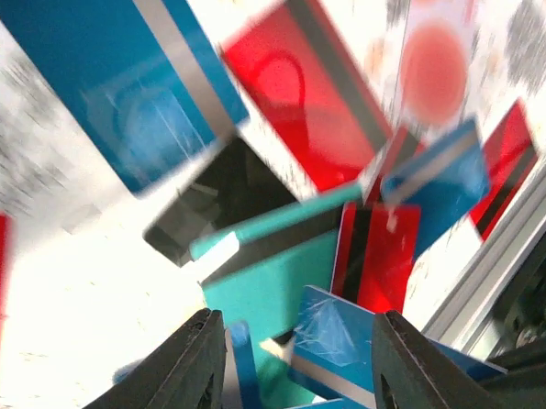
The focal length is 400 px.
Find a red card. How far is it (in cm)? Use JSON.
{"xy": [289, 60], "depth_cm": 16.4}
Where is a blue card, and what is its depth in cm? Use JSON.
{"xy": [103, 24], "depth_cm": 12.6}
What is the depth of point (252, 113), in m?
0.158
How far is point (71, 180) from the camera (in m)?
0.126
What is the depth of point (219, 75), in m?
0.149
